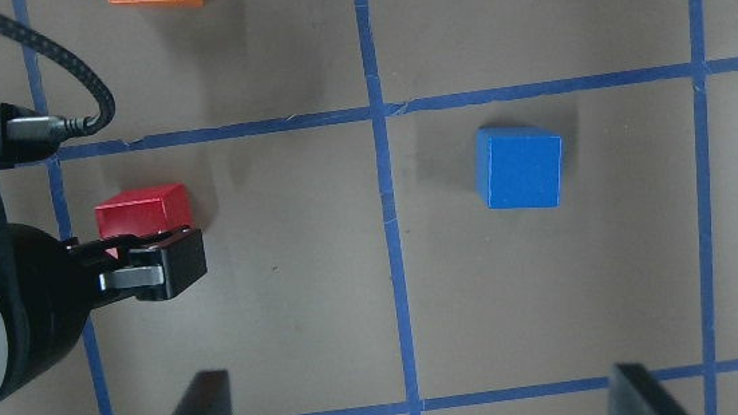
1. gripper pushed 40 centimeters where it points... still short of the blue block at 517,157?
no
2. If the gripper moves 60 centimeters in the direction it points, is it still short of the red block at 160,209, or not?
no
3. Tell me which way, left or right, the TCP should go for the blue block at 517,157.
right
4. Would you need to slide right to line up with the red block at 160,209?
no
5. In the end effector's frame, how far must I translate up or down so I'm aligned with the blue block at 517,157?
2.9 centimeters up
